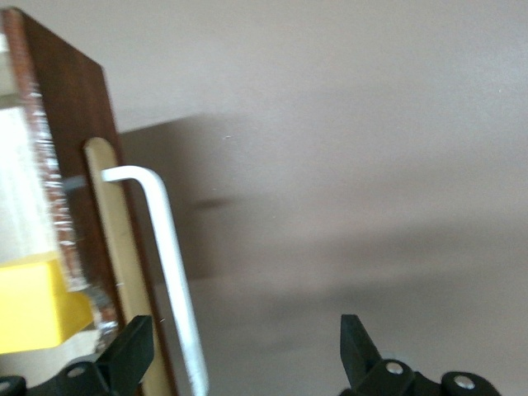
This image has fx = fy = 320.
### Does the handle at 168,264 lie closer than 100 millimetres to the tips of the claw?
yes

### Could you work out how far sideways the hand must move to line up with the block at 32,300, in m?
It's 0.123 metres left.

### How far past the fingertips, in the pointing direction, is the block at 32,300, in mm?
Something like 17 millimetres.

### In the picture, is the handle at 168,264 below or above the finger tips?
In the picture, the handle at 168,264 is above the finger tips.

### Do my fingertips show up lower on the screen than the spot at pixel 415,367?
No.

